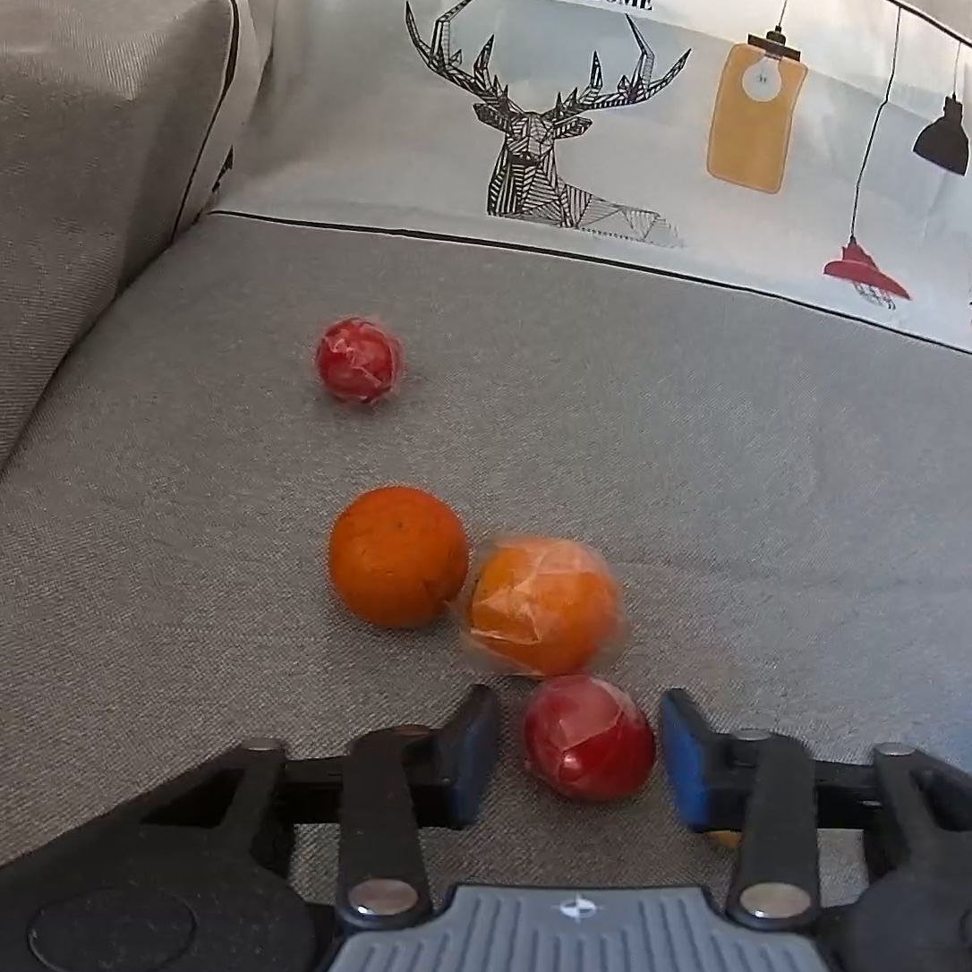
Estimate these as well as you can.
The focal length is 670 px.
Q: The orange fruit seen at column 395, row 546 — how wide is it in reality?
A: It measures about 3.7cm.
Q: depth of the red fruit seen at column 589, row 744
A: The depth is 14.9cm.
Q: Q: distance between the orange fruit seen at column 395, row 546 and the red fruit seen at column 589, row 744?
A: The distance is about 6.8cm.
